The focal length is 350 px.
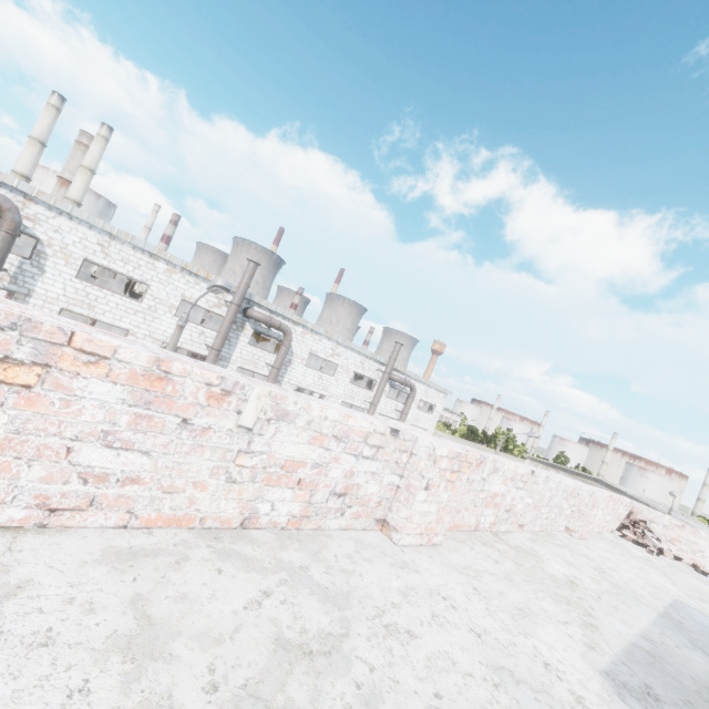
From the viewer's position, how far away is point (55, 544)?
1.39m

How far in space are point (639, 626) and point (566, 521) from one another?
2814mm

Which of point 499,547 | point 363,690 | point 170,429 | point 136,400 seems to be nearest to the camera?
point 363,690

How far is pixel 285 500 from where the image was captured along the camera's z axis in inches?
84.8

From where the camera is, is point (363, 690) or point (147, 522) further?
point (147, 522)

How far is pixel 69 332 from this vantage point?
1357 millimetres

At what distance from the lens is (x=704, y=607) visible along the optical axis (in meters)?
4.55

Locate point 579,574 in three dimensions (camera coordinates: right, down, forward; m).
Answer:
(2.41, 2.35, 3.79)

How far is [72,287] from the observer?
54.0ft

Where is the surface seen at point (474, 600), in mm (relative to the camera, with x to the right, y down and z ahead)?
(778, 1596, 2295)

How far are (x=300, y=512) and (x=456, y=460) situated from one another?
1.34m

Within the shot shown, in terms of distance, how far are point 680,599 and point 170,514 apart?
6.15 m

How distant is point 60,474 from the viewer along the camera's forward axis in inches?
56.5

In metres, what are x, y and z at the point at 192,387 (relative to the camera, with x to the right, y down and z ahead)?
(-0.77, 0.15, 1.68)

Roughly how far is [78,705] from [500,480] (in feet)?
12.4

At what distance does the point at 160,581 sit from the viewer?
142cm

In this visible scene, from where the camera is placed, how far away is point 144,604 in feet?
4.21

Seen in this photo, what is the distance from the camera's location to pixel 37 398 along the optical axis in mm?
1340

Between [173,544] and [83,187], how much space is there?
269ft

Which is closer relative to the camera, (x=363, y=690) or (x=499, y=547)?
(x=363, y=690)

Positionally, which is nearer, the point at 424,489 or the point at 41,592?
the point at 41,592

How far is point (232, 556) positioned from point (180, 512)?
1.12ft

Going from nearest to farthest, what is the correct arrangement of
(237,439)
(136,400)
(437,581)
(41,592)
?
(41,592) < (136,400) < (237,439) < (437,581)
